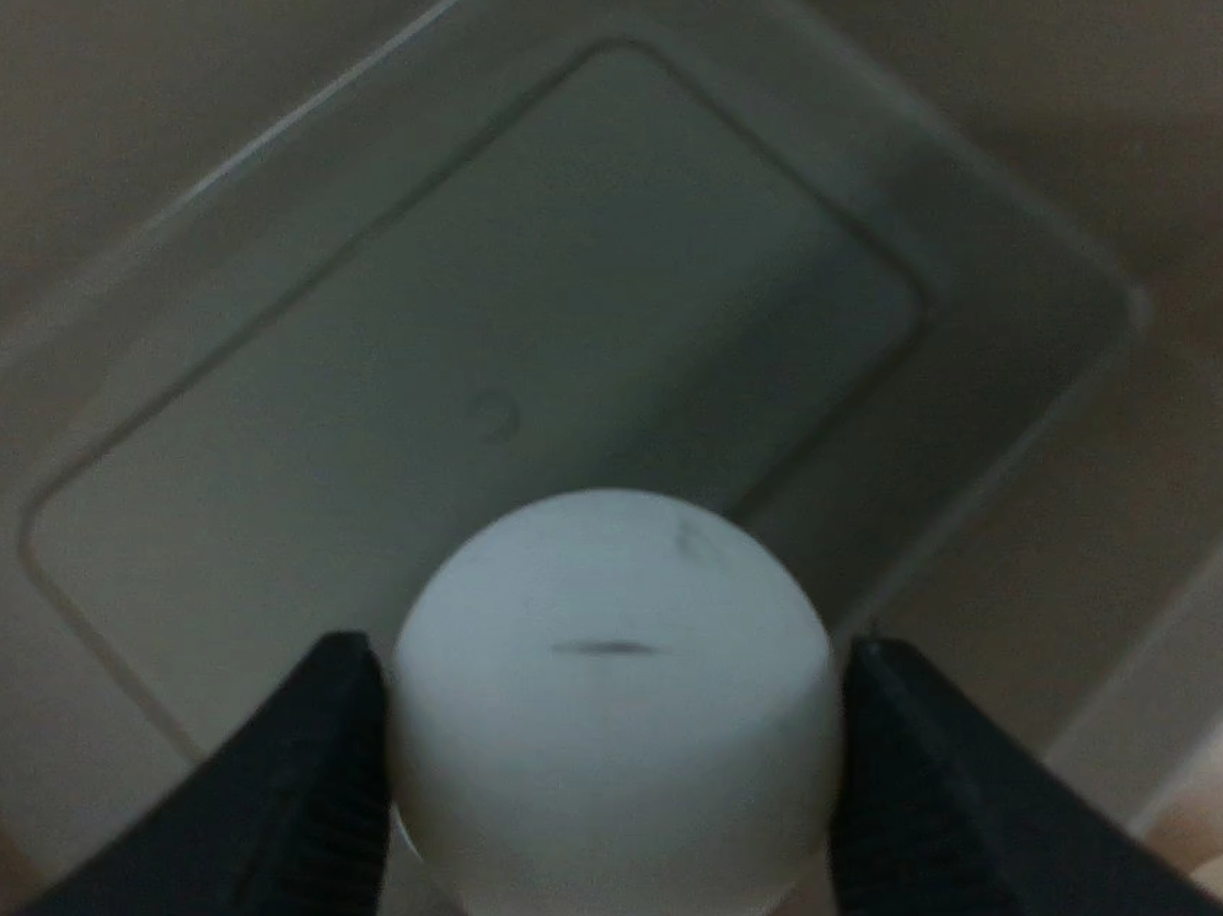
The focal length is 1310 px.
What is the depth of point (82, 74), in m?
0.248
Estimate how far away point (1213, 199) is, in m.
0.258
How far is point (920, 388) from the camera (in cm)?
28.4
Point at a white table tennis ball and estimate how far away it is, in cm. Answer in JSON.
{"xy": [615, 751], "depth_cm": 10.1}
